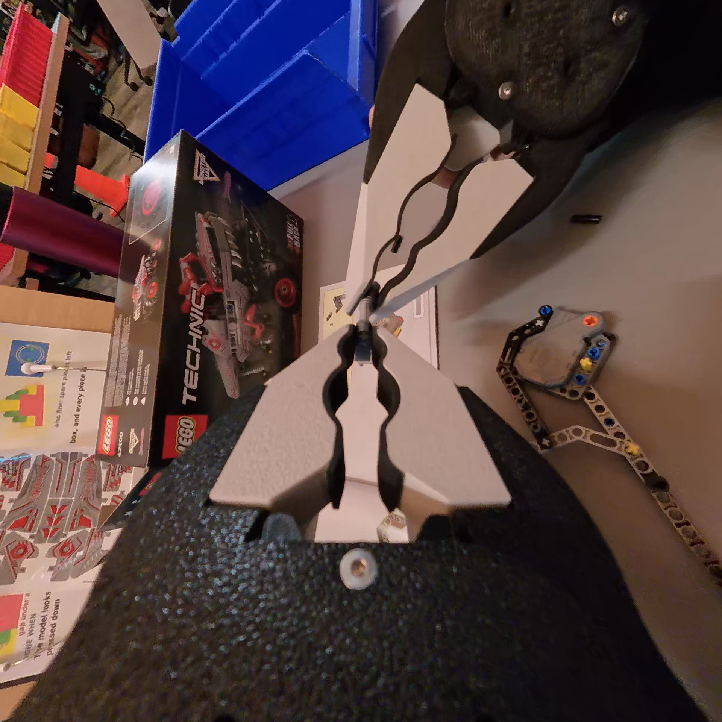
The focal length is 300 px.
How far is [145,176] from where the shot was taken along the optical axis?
26.8cm

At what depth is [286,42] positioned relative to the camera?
0.397m

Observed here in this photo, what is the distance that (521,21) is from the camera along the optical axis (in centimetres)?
11.1

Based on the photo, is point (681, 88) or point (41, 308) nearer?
point (681, 88)

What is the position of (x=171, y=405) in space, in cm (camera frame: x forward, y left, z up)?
(21.5, 13.5, -3.1)

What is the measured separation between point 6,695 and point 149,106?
12.999ft

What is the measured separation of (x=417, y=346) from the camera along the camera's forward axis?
25.7 centimetres

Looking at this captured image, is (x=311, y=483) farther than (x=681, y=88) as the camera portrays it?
No

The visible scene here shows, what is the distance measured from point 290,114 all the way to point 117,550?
35.4 centimetres

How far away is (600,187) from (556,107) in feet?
0.389

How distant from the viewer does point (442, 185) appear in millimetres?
188

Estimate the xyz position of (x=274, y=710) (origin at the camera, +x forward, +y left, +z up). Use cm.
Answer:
(3.7, 1.1, -4.3)

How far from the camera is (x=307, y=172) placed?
368mm

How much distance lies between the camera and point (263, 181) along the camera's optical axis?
1.262 feet

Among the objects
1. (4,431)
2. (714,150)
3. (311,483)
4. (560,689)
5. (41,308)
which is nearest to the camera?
(560,689)

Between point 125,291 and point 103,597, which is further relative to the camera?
point 125,291

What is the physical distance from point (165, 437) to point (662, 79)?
385 mm

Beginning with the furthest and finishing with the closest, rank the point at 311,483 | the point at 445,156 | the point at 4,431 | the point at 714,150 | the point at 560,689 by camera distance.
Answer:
the point at 4,431, the point at 714,150, the point at 445,156, the point at 311,483, the point at 560,689

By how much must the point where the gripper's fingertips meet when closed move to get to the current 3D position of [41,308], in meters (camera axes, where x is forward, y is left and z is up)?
(0.122, 0.290, 0.033)

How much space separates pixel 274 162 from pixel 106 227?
0.704ft

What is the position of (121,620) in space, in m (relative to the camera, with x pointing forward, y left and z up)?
(0.047, 0.037, -0.040)

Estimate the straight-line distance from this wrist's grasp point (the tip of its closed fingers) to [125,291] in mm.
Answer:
231

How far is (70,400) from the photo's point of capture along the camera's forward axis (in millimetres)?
274

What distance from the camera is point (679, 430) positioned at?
16.7 cm

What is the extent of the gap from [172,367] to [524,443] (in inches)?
8.95

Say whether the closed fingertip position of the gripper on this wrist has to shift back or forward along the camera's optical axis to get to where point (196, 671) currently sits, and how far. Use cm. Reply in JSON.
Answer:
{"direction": "back", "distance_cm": 11.3}

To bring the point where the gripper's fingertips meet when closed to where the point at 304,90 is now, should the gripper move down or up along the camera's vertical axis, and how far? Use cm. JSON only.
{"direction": "up", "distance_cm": 22.0}
